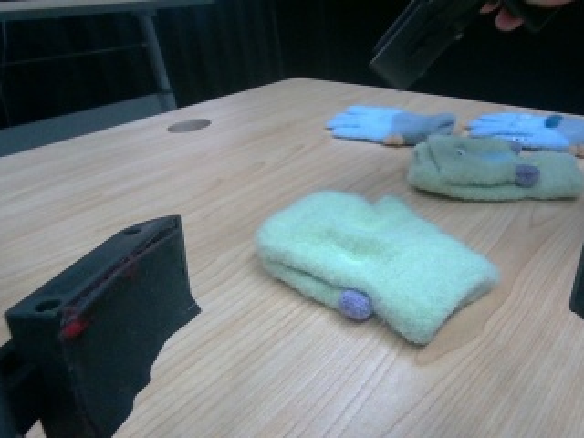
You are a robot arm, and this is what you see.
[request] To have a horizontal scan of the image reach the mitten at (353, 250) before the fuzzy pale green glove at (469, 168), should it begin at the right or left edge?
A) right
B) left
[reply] B) left
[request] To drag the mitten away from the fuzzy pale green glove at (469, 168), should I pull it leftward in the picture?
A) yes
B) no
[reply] A) yes
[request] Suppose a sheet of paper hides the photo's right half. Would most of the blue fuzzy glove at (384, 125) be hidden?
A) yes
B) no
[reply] A) yes
